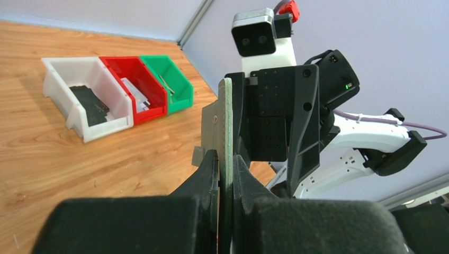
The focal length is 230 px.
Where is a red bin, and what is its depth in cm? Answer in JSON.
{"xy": [138, 79], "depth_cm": 65.5}
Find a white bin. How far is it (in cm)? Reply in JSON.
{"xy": [84, 114], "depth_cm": 44.0}
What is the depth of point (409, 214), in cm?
232.3
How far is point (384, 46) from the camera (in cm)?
68.7
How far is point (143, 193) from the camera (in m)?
0.50
